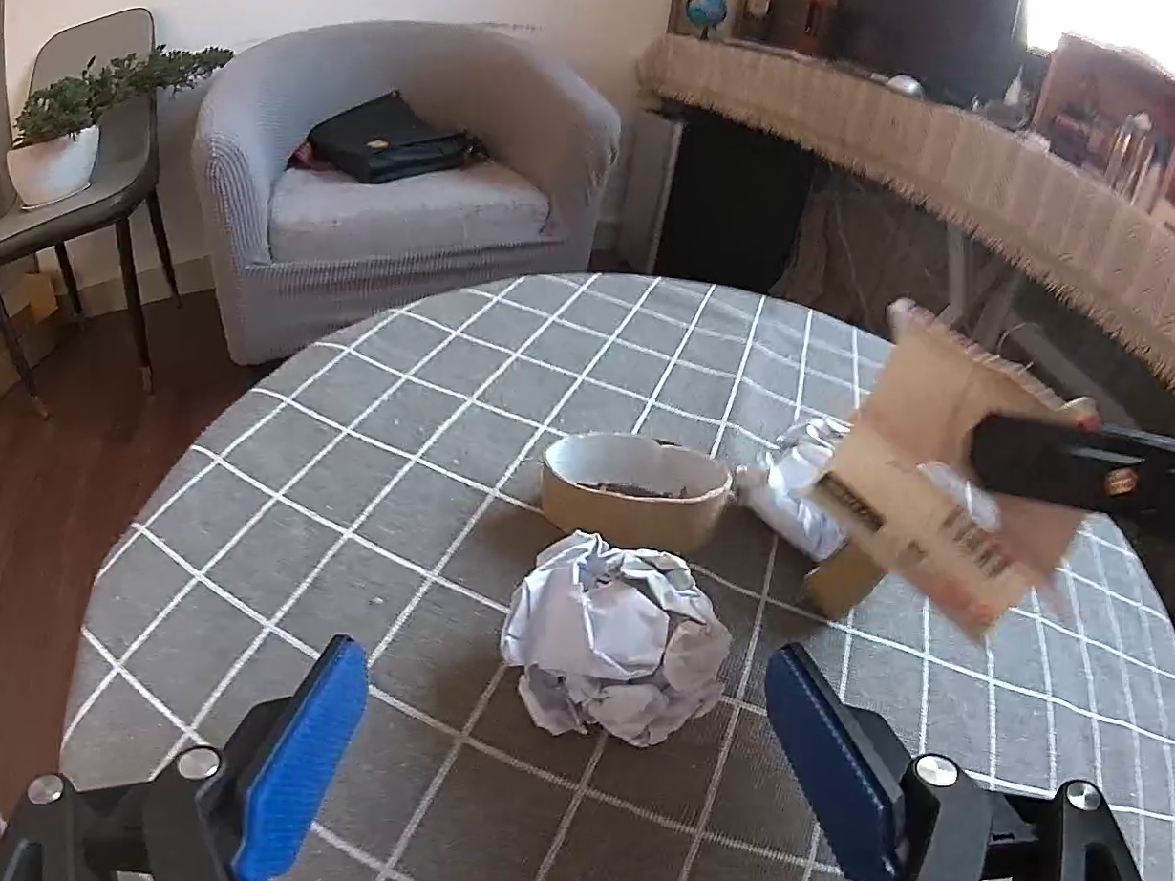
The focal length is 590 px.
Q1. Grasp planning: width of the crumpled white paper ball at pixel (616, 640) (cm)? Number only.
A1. 5.4

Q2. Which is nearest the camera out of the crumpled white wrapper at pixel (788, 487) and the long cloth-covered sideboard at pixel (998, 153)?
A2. crumpled white wrapper

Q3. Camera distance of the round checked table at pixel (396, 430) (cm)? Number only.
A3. 21.6

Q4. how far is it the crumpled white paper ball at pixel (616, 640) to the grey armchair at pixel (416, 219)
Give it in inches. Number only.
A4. 35.3

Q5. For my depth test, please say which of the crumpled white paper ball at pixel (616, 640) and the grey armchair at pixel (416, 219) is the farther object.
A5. grey armchair

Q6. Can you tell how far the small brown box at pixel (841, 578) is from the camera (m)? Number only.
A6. 0.172

